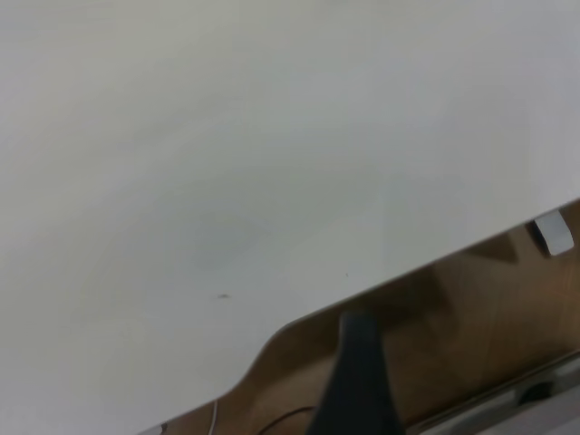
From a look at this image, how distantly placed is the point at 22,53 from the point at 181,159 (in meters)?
0.124

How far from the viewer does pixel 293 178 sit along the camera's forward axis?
36.4 cm

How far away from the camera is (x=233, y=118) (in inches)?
14.80

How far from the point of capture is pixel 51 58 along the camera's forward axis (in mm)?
365

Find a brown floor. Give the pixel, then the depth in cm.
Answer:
(470,326), 106.5 cm

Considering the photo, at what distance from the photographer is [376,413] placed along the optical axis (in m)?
0.086

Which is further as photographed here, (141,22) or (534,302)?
(534,302)

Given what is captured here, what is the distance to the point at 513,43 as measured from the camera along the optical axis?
405 mm

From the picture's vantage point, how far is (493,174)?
36.8 centimetres

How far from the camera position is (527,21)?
1.363 ft

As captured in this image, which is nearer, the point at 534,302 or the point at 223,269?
the point at 223,269

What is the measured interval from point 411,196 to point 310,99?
96mm

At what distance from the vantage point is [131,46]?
0.375 m

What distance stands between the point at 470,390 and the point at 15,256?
0.889 meters

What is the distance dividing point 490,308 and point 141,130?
0.886 metres

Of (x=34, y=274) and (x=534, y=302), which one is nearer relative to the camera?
(x=34, y=274)

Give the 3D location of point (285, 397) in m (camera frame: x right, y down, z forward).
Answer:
(-0.020, 0.306, 0.986)

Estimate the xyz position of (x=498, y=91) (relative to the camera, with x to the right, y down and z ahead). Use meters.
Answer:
(0.140, -0.093, 0.389)
